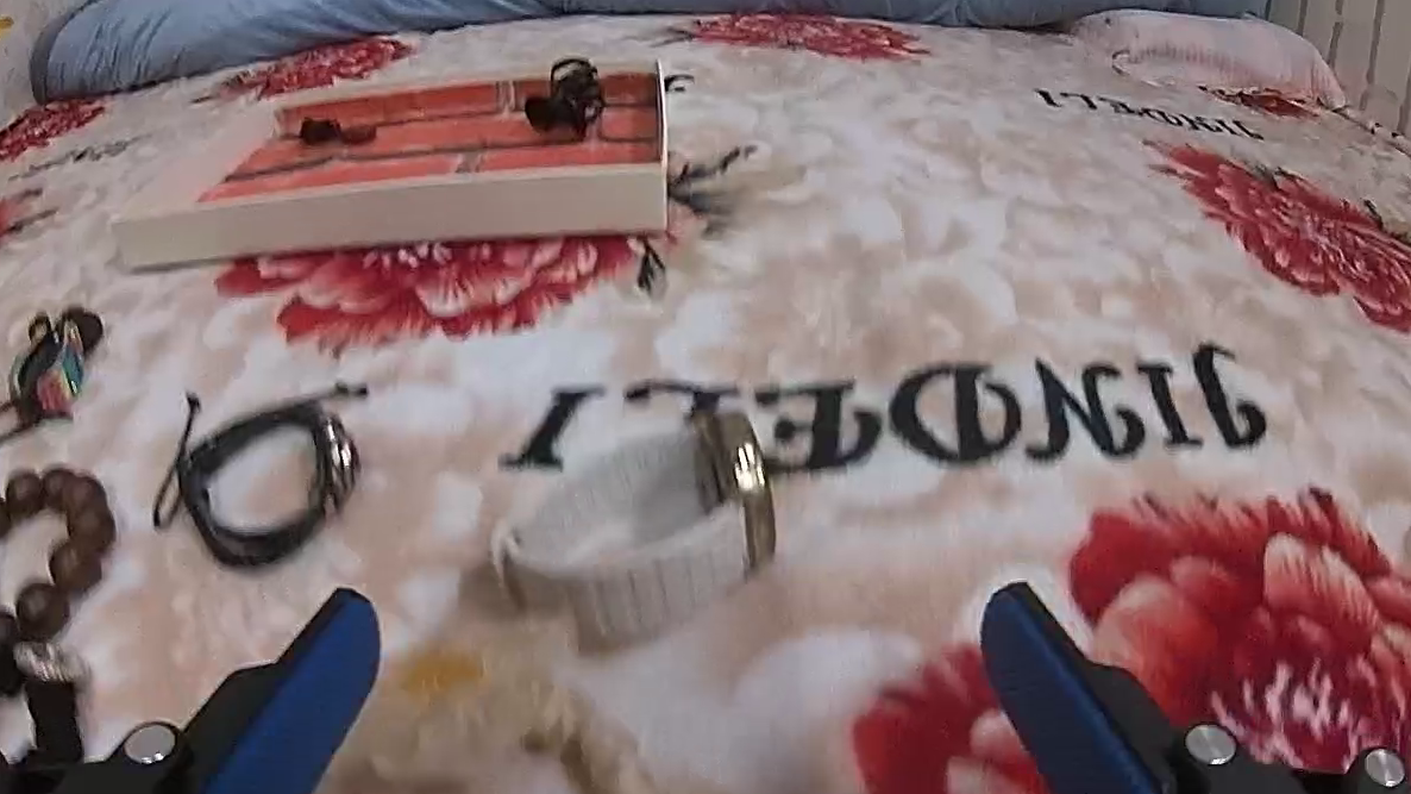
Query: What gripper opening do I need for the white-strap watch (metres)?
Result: 0.068 metres
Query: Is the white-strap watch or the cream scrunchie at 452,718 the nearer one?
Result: the cream scrunchie
